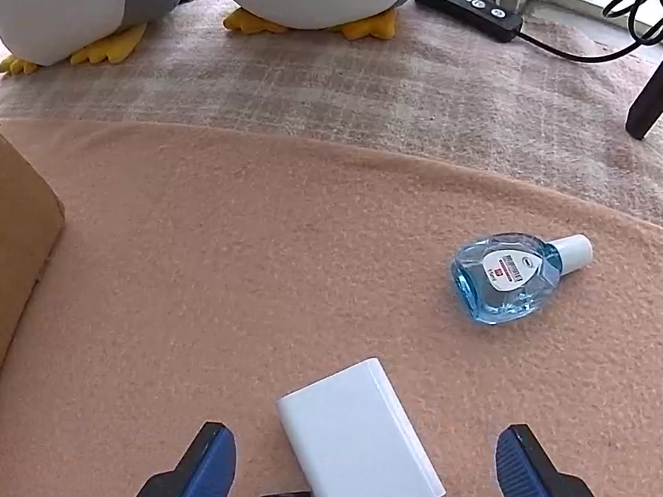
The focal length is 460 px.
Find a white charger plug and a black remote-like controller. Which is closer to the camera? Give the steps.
White charger plug: at (368, 469), depth ≈ 12.1 cm
Black remote-like controller: at (495, 21), depth ≈ 21.8 cm
Depths: 12.1 < 21.8
Closer to the camera: white charger plug
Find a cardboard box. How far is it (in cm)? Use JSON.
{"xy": [5, 222], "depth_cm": 14.0}
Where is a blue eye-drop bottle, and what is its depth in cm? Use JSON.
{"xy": [508, 275], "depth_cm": 14.8}
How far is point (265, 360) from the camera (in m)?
0.16
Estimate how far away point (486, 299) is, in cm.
14.9
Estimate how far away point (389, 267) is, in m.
0.17
